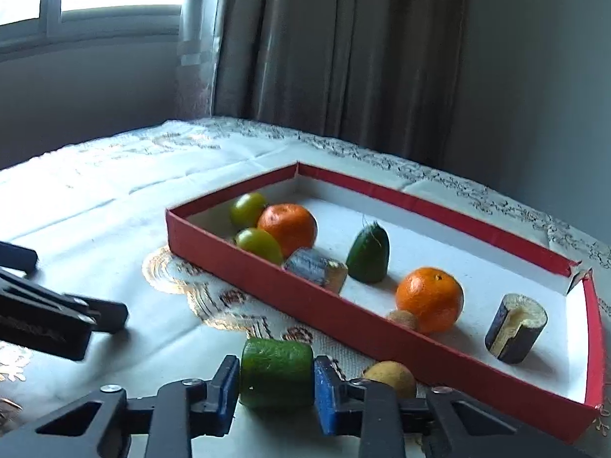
the green cucumber chunk is the destination; in depth from the camera, the red box at (329,316) goes closer
the depth move for the dark green fruit at (368,254) to reach the green cucumber chunk, relative to the camera, is closer
Looking at the image, the green cucumber chunk is positioned relative to the dark green fruit at (368,254) in this vertical direction: down.
